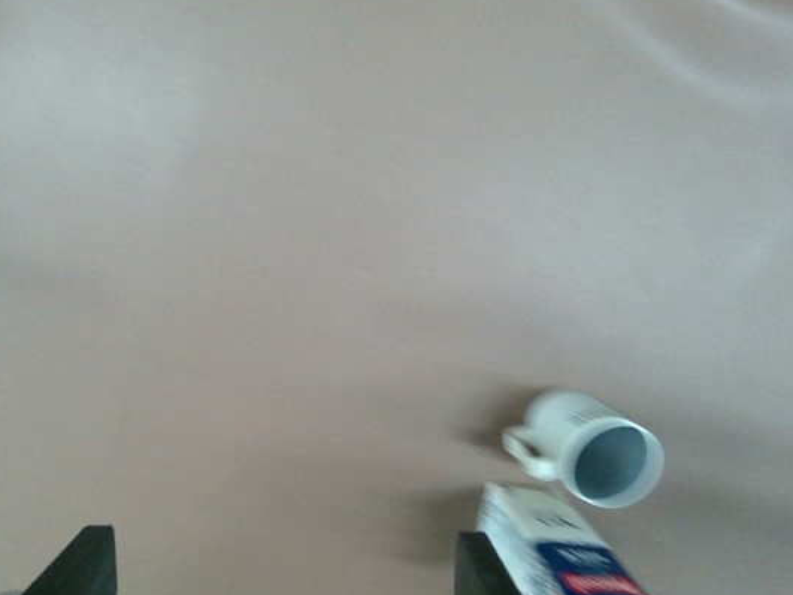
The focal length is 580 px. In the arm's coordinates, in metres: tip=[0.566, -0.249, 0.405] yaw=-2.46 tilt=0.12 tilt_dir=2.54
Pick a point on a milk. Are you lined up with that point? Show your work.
Milk: at (574, 562)
Going straight down, the gripper lands at: (297, 323)
Offset right in the picture: about 0.229 m
Offset up in the picture: about -0.189 m
Picture right, in the arm's axes = (cos(yaw), sin(yaw)) = (cos(-2.46), sin(-2.46)) = (-0.777, -0.630)
Picture up, in the arm's axes = (-sin(yaw), cos(yaw)) = (0.630, -0.777)
Move = offset right * picture right + offset up * picture up = 0.229 * (-0.777, -0.630) + (-0.189) * (0.630, -0.777) = (-0.297, 0.003) m
Target = tip + move = (0.566, -0.249) + (-0.297, 0.003) = (0.269, -0.246) m
Length of the move = sqrt((-0.297)^2 + 0.003^2) = 0.297 m
Lined up (within 0.02 m)? 0.297 >= 0.02, so no
